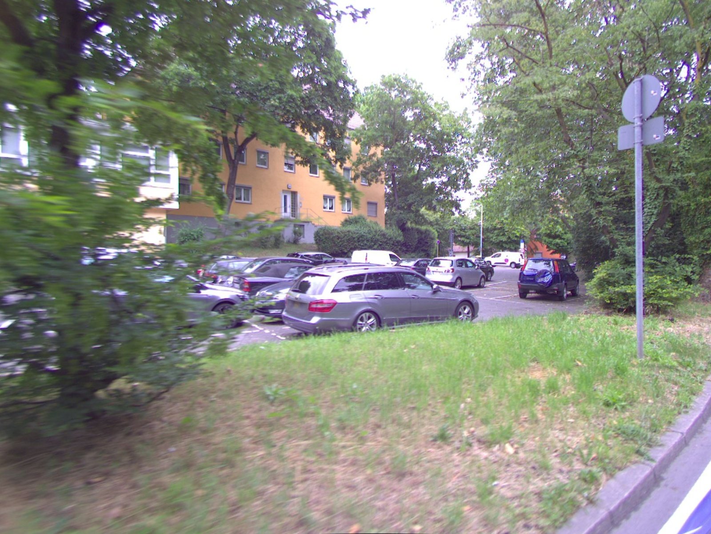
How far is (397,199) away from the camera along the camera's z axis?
123ft

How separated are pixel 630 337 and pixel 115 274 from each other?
24.8 ft

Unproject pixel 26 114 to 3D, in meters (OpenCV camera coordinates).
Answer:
(-2.95, -1.32, 4.11)

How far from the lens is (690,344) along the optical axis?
22.1 feet

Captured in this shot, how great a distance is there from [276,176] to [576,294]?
2371 centimetres

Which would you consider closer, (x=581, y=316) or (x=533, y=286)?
(x=581, y=316)

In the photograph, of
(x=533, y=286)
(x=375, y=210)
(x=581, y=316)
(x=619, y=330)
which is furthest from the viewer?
(x=375, y=210)

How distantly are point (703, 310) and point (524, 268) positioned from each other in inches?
256

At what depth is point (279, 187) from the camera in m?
34.8

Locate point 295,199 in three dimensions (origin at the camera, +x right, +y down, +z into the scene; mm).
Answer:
(-4859, -5292, 36101)

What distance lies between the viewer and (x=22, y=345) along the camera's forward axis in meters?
8.29

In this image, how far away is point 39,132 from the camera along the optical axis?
17.3ft

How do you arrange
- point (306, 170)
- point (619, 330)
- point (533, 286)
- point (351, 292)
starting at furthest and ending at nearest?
point (306, 170), point (533, 286), point (351, 292), point (619, 330)

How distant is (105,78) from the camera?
5.16 ft

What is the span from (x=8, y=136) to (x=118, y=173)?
23900 millimetres

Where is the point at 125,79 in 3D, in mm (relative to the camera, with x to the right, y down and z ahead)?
(-798, -626, 1568)

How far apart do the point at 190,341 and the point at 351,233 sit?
23675 millimetres

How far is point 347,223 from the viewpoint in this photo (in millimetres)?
34623

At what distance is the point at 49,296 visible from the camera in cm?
244

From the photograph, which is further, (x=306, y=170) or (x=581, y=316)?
(x=306, y=170)

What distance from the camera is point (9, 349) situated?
809cm

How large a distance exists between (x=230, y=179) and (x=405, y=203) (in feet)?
57.1

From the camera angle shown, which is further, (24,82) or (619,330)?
(619,330)
